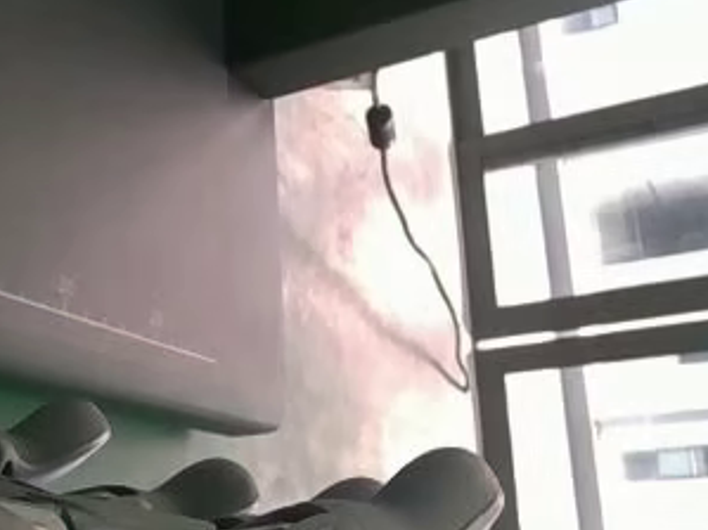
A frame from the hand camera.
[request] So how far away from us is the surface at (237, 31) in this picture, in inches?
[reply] 17 inches
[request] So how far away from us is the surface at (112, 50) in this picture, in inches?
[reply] 14 inches
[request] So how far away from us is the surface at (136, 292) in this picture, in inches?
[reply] 13 inches
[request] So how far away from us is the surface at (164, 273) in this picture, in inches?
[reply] 14 inches
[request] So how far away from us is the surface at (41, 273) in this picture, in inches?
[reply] 12 inches
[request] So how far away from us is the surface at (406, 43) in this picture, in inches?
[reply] 16 inches
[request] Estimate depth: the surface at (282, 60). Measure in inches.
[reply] 17 inches
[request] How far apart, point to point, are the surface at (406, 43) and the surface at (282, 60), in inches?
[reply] 2 inches
